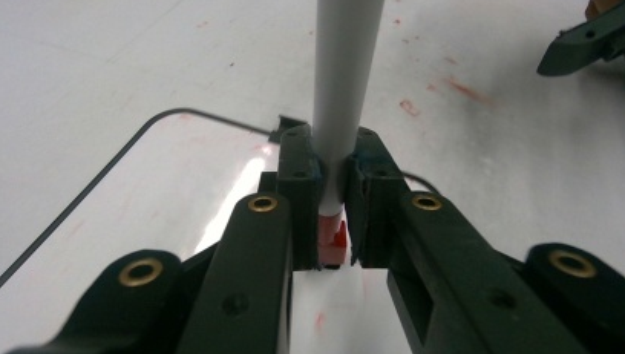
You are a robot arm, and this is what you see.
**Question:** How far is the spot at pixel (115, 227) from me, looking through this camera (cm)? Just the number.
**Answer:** 16.0

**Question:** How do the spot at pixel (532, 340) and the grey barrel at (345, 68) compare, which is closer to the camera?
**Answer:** spot at pixel (532, 340)

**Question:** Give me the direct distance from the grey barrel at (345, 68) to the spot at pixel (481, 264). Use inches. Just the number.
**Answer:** 2.0

